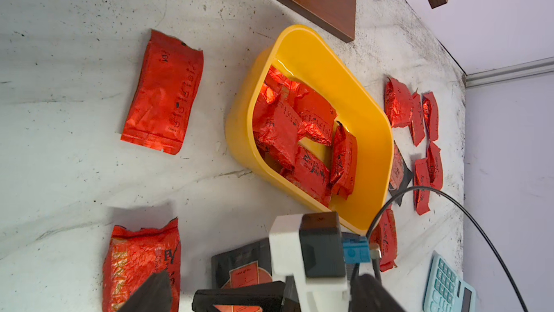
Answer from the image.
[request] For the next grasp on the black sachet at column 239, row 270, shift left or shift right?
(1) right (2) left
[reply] 2
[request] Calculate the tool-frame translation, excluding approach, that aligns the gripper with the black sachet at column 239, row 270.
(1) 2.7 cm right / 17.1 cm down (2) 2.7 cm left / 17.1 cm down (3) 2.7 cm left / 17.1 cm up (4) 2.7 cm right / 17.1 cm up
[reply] 2
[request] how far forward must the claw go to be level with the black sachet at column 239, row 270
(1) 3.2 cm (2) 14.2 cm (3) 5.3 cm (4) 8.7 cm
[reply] 2
